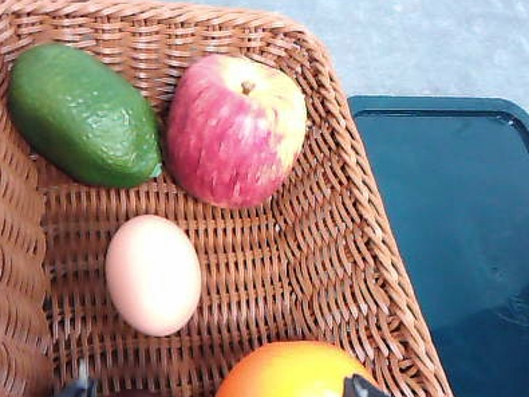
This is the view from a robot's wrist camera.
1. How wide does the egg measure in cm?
approximately 4.3 cm
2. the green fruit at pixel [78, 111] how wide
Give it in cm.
approximately 5.4 cm
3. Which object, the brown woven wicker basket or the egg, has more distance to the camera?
the brown woven wicker basket
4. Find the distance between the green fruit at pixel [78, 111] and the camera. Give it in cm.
approximately 28.5 cm
